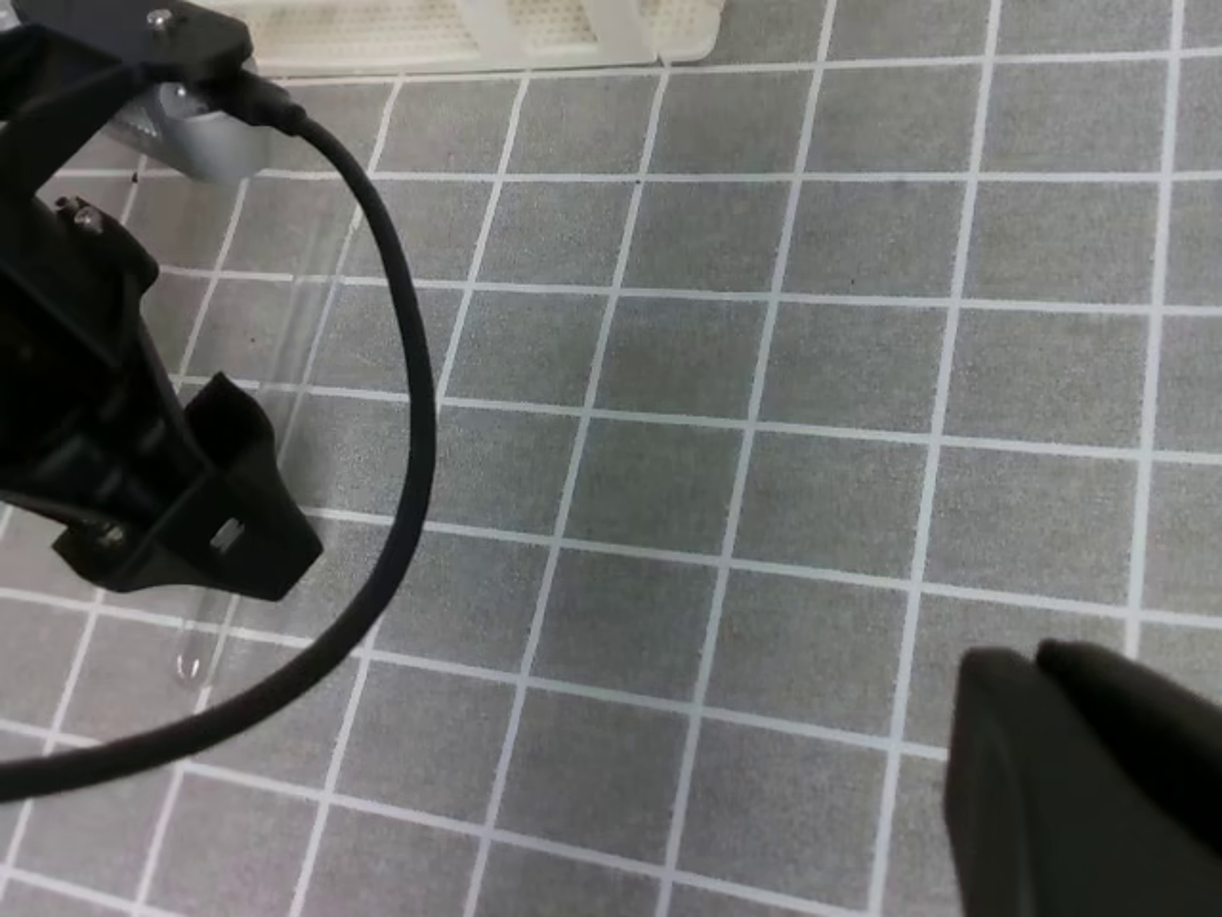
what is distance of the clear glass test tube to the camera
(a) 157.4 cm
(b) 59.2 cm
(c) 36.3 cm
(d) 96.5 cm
c
